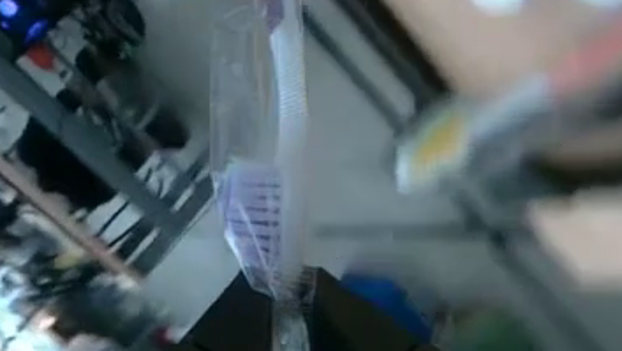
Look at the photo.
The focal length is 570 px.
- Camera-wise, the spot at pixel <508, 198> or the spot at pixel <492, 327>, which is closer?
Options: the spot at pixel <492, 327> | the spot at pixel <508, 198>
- the spot at pixel <508, 198>
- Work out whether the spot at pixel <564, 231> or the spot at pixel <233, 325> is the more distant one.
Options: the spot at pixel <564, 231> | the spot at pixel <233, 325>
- the spot at pixel <564, 231>
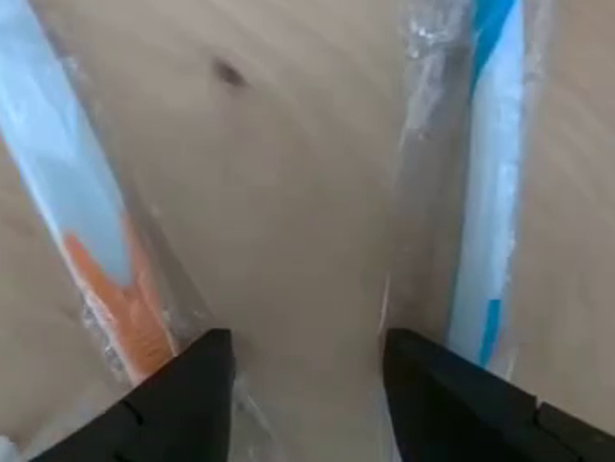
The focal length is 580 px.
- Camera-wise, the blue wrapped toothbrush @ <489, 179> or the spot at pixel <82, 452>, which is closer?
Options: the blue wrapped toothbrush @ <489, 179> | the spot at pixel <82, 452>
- the spot at pixel <82, 452>
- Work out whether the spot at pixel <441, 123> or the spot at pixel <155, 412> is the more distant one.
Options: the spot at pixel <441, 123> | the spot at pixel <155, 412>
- the spot at pixel <441, 123>
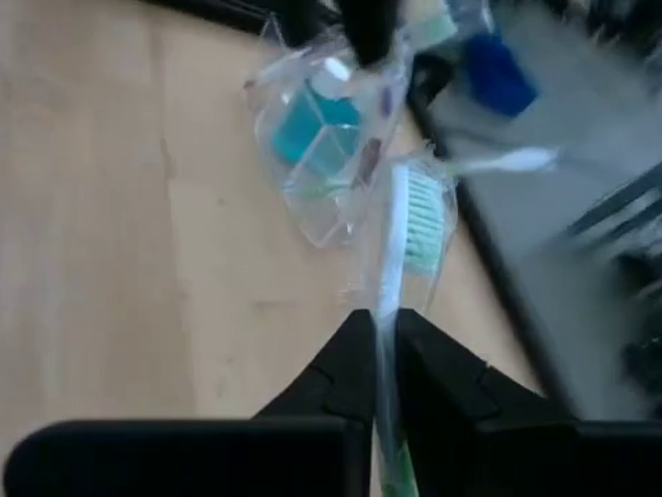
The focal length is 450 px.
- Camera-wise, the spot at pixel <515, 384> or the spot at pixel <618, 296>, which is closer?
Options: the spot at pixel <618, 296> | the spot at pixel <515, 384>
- the spot at pixel <515, 384>
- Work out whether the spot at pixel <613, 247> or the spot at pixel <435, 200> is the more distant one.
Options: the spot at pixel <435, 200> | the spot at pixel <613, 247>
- the spot at pixel <613, 247>
